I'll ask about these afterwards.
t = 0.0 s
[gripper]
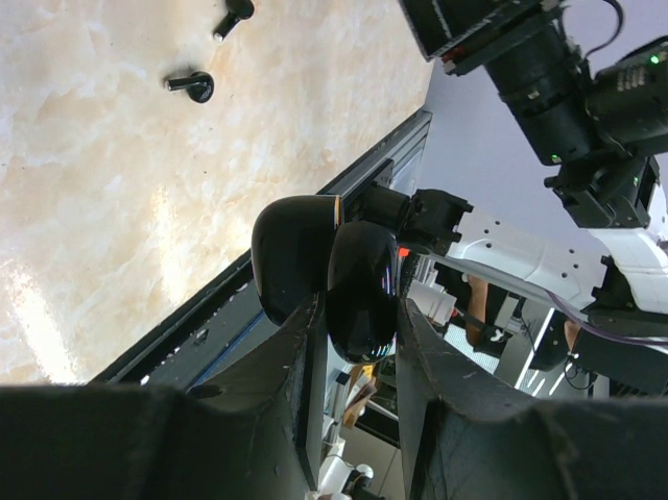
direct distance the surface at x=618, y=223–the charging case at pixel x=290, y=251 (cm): 35.0
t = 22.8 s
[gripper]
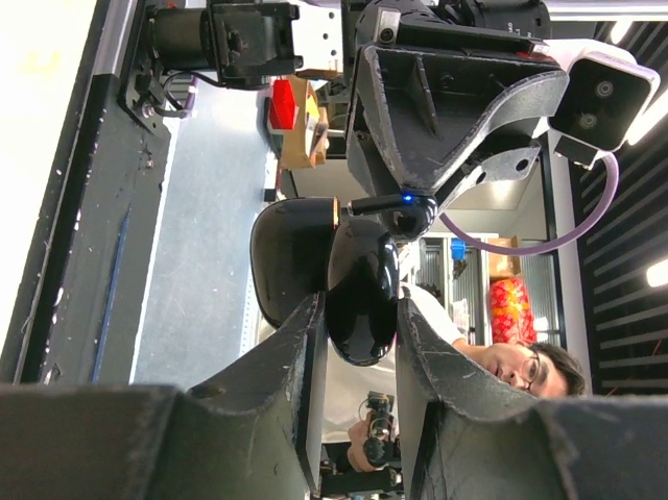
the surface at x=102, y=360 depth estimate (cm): 41.5
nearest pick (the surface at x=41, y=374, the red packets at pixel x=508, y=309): surface at x=41, y=374
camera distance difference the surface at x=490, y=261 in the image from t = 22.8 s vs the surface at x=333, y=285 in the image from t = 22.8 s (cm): 382.2
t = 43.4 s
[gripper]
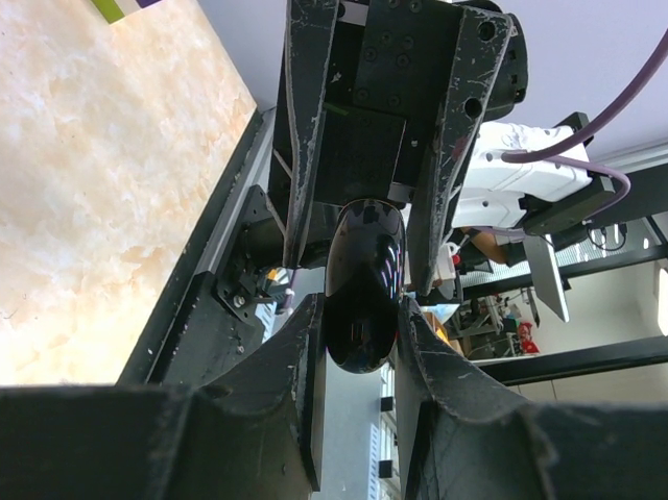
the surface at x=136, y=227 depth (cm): 41.5
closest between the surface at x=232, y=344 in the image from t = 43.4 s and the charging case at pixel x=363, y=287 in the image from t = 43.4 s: charging case at pixel x=363, y=287 in the image from t = 43.4 s
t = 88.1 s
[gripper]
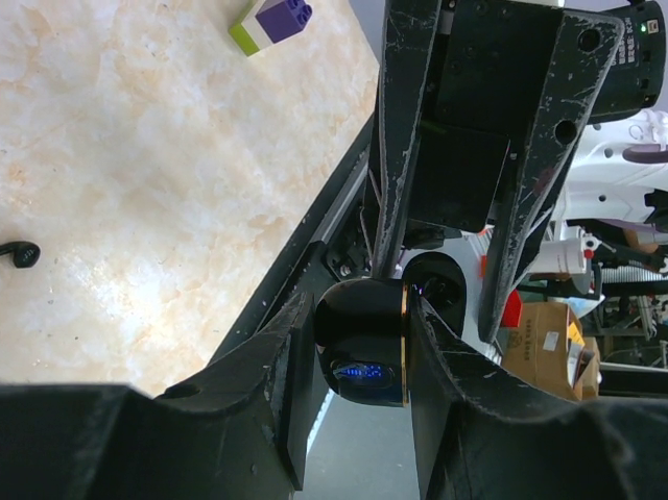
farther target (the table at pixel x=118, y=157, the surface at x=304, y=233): surface at x=304, y=233
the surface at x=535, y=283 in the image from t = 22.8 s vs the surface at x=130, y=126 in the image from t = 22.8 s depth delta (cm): 369.4
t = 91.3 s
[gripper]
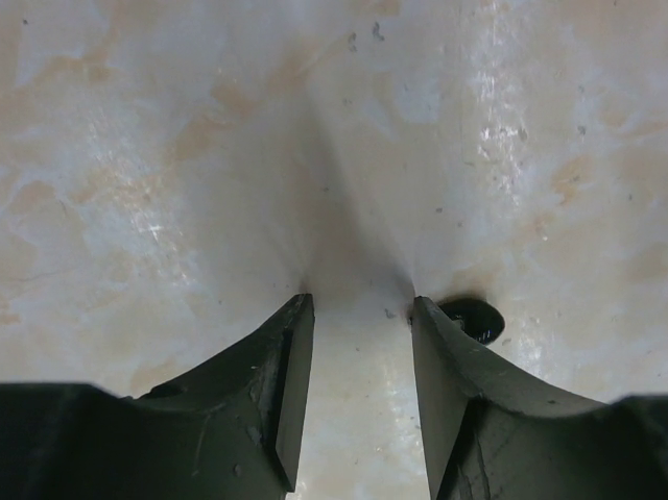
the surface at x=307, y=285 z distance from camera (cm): 14.9
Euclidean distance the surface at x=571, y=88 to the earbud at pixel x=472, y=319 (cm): 7.8
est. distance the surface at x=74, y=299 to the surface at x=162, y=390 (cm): 9.0
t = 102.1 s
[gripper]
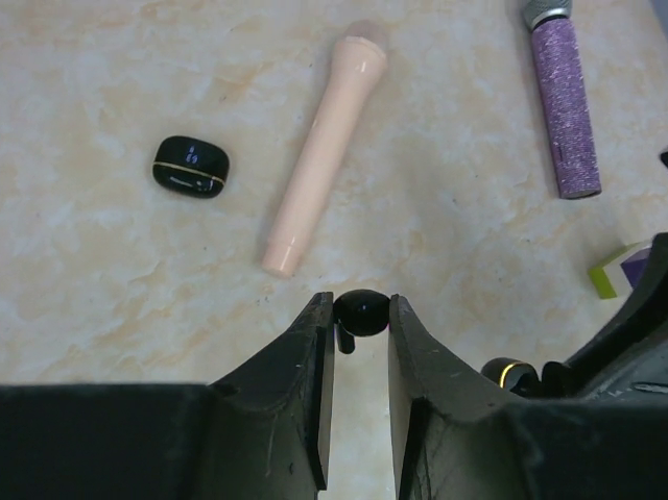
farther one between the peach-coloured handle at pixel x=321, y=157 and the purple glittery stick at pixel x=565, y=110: purple glittery stick
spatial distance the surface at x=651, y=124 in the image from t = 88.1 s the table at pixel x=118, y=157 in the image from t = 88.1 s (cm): 41.8
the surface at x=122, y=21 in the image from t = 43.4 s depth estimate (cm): 46.3
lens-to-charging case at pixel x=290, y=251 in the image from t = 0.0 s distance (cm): 14.3
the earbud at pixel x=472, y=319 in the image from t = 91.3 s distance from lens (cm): 15.2
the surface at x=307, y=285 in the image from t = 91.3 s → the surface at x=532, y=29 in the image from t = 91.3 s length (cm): 9.9
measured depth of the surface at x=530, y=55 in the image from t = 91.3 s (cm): 12.0
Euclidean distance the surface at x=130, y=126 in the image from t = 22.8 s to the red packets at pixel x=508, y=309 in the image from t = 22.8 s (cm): 359.0
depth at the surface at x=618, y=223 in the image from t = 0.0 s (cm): 37.5
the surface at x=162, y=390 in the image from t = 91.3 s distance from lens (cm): 7.6
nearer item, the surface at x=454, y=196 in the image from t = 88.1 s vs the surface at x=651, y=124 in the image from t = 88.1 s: surface at x=454, y=196 in the image from t = 88.1 s
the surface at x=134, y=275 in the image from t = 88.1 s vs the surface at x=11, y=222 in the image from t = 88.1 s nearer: surface at x=11, y=222 in the image from t = 88.1 s
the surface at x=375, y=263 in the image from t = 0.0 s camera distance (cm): 12.8
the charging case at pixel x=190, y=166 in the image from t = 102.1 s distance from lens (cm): 34.1
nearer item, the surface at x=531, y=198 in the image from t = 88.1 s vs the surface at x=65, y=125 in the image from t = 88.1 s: surface at x=531, y=198 in the image from t = 88.1 s
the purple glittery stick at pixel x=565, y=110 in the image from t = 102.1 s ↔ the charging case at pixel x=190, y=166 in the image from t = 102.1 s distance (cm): 35.7
